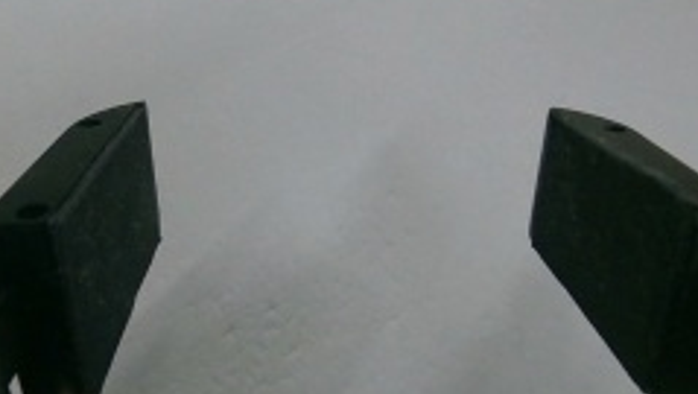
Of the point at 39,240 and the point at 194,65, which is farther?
the point at 194,65

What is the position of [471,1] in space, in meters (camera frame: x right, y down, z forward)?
(0.033, -0.054, 0.174)

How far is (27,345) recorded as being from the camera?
7.3 centimetres

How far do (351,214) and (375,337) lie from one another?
0.088 feet

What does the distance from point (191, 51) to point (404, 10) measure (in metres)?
0.058

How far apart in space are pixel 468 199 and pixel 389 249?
0.022 metres

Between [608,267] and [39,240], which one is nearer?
[39,240]

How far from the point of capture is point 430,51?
0.538 feet

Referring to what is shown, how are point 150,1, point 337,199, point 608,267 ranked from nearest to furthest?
point 608,267 < point 337,199 < point 150,1

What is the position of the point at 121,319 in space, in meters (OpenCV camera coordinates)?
(-0.032, 0.017, 0.087)

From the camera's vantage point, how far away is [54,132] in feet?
0.455

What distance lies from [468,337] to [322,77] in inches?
2.76

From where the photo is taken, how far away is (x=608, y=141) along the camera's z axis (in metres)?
0.091

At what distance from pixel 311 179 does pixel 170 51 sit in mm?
50

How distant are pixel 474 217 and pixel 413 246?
16 mm

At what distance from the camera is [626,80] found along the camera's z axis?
168mm

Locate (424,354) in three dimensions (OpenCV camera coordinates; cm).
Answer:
(1.5, 3.1, 12.7)

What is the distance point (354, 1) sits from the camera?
0.555ft

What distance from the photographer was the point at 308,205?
139 mm

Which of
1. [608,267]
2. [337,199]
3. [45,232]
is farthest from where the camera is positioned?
[337,199]

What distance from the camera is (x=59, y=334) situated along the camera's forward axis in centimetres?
7.3

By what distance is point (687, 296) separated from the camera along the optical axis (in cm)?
7.6

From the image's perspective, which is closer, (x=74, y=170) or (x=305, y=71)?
(x=74, y=170)
